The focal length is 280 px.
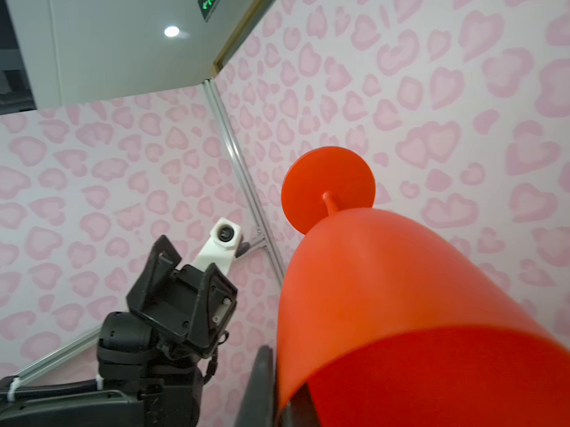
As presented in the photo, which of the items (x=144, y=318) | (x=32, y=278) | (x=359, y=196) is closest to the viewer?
(x=359, y=196)

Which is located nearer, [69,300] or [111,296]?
[69,300]

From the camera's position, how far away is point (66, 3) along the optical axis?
167.5 centimetres

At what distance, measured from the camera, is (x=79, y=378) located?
0.667 m

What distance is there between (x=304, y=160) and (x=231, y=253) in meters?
0.190

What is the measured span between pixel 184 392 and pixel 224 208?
65.1cm

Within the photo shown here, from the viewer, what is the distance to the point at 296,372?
7.1 centimetres

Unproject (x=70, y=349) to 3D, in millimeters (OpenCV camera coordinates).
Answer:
(-503, 298, 644)

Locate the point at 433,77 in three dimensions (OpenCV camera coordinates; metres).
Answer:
(0.264, -0.228, 0.500)

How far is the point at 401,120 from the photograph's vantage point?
56.6 centimetres

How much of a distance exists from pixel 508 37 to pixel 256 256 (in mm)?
819

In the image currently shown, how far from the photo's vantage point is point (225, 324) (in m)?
0.302

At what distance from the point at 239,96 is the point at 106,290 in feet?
2.139

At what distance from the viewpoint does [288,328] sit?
0.086m

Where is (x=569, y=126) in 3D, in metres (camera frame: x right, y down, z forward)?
(0.397, -0.115, 0.402)

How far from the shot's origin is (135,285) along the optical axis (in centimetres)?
27.0

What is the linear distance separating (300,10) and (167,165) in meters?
0.550

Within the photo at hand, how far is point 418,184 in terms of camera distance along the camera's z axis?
1.911 ft

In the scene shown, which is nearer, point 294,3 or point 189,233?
point 294,3

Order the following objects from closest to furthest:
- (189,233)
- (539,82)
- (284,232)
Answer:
(539,82), (189,233), (284,232)

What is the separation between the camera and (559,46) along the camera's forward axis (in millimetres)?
383

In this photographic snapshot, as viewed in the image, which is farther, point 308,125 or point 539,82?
point 308,125

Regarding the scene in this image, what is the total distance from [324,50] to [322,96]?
93 millimetres
